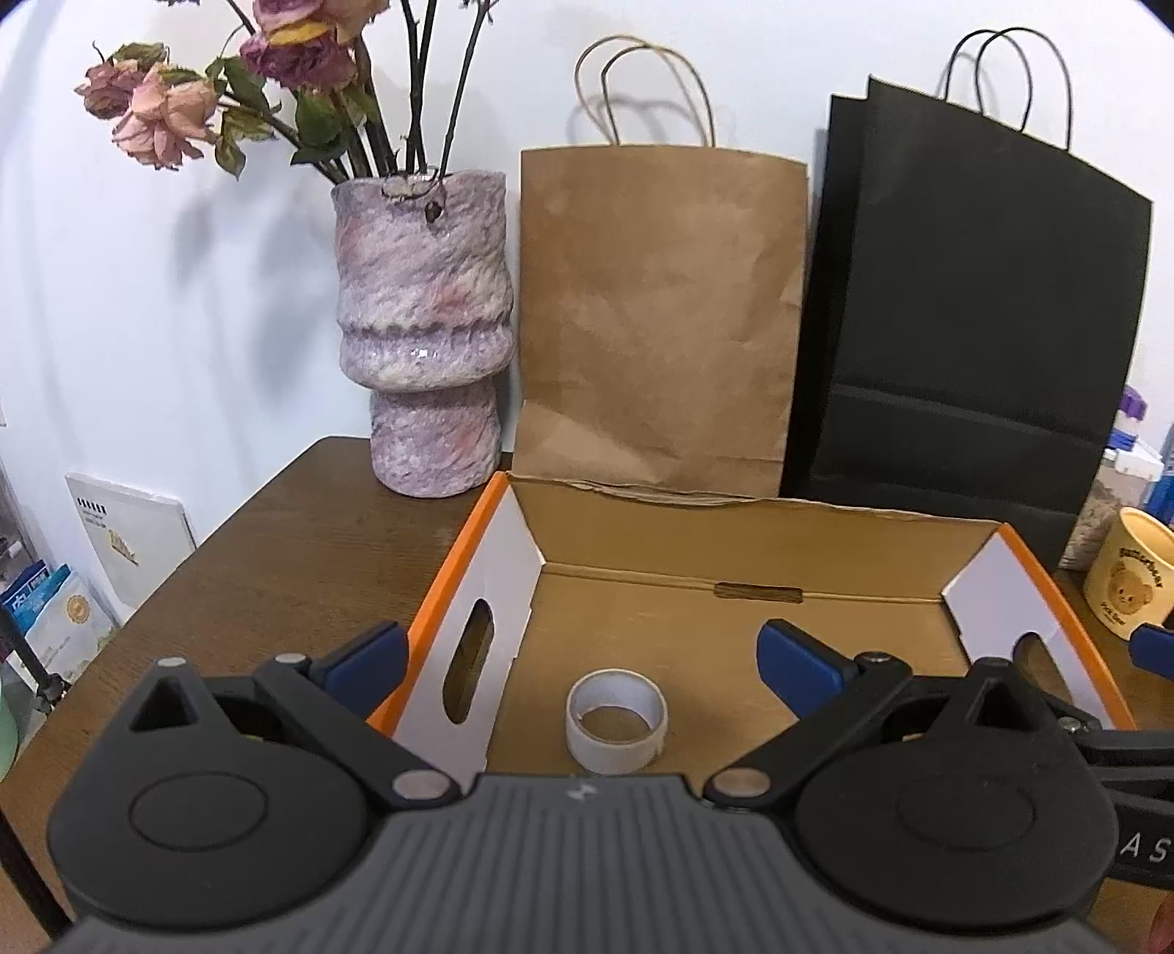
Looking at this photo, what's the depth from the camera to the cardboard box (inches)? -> 13.2
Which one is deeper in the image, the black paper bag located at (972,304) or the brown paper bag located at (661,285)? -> brown paper bag
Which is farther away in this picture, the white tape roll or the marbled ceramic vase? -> marbled ceramic vase
